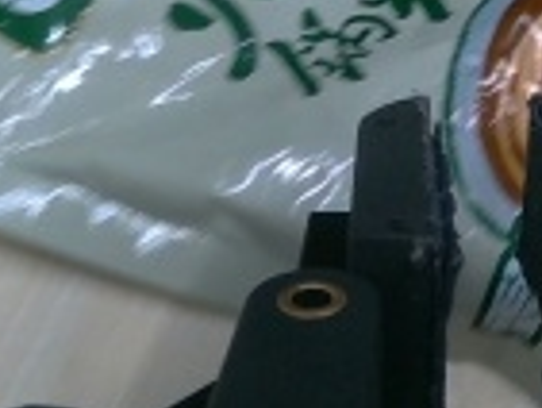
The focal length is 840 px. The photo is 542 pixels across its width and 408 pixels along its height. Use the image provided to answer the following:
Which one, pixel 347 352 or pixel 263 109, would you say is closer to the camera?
pixel 347 352

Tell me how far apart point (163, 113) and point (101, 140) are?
1.1 centimetres

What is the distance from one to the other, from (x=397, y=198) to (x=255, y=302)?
0.062ft

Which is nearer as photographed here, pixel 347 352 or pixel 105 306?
pixel 347 352

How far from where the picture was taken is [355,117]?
0.14m

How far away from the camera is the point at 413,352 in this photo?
3.12 inches

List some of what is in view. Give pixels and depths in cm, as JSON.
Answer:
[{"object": "pouch", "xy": [247, 17], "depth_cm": 15.4}]

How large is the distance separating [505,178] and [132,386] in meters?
0.07

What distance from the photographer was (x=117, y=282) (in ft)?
0.48

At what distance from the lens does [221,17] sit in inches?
6.08

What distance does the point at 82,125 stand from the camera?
15.0 centimetres

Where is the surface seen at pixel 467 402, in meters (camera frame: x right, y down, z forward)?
(0.033, 0.033, 0.138)

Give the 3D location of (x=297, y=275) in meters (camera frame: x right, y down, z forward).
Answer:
(0.003, 0.006, 0.077)

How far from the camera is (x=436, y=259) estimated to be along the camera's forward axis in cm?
7.7

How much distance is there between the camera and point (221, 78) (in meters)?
0.15

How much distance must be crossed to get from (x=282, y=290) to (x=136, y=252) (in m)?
0.07

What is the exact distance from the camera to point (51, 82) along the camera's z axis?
15.2 centimetres
